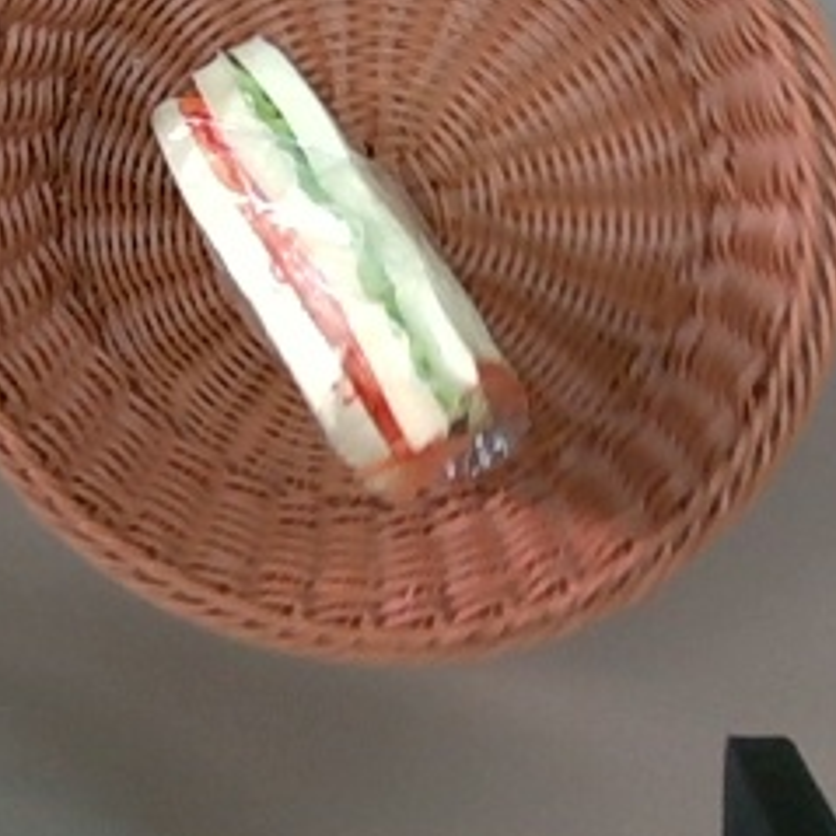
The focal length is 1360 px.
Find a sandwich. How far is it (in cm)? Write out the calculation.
Location: (337, 267)
Endpoints: (255, 324), (419, 223)
Size in pixels = √((419 − 255)² + (324 − 223)²) = 193 px
Physical size ≈ 5.4 cm
Distance = focal length × physical size / size in pixels = 1360 × 5.4 / 193 = 38.1 cm
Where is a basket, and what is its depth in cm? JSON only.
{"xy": [634, 141], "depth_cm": 44.7}
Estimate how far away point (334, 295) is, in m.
0.376
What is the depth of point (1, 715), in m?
0.527
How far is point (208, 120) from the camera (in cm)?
41.7
